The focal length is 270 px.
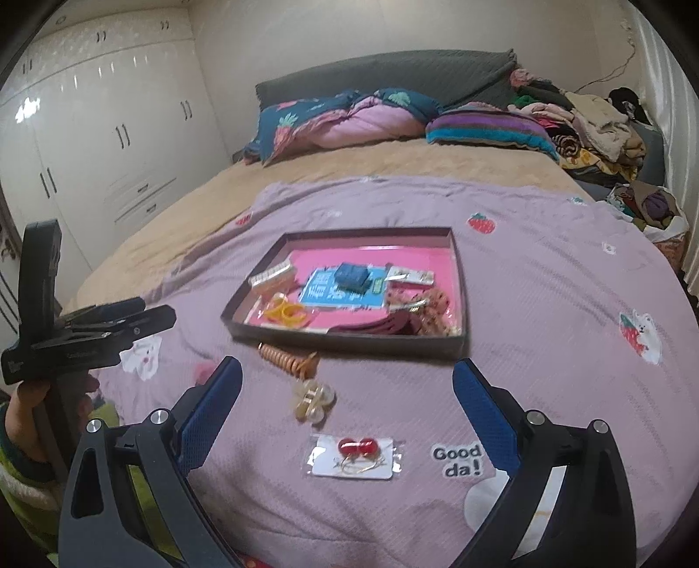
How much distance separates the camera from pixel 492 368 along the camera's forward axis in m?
0.243

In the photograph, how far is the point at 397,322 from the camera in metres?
0.279

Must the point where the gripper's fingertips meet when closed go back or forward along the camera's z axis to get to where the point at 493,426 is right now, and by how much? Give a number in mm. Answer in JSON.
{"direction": "back", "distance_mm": 56}

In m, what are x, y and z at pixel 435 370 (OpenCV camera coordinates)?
(0.092, 0.087, 0.259)

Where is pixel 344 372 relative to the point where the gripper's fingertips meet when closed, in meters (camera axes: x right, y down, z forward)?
(-0.004, 0.056, 0.151)

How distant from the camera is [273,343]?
32.5cm

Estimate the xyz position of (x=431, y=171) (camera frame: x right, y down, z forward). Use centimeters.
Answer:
(26.1, -35.5, 74.5)

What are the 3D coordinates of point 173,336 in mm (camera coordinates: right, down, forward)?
(-291, 82, 376)

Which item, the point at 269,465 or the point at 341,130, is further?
the point at 341,130

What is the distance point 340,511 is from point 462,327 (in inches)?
8.48

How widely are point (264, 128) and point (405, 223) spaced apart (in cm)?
123.0

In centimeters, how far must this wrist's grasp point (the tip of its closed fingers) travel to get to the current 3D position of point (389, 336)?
14.2

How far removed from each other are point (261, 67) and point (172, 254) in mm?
2294

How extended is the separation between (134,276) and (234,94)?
2453mm

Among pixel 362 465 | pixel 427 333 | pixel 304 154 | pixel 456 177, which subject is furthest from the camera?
pixel 304 154

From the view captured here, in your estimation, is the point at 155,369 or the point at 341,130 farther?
the point at 341,130

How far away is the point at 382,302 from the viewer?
0.354m

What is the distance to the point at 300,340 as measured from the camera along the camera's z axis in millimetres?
303

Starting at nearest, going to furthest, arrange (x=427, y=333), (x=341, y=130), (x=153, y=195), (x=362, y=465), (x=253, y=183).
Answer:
(x=362, y=465) < (x=427, y=333) < (x=253, y=183) < (x=341, y=130) < (x=153, y=195)

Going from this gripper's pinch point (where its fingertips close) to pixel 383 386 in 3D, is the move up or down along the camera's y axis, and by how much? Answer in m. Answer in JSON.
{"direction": "down", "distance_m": 0.065}

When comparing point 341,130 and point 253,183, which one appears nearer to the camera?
point 253,183

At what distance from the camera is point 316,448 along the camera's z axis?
217 mm

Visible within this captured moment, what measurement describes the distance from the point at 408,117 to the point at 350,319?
1.212 metres

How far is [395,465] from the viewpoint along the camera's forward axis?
0.635 feet

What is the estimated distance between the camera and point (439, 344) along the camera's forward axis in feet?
0.836

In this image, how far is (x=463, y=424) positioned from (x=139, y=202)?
255.4cm

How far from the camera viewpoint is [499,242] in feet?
1.323
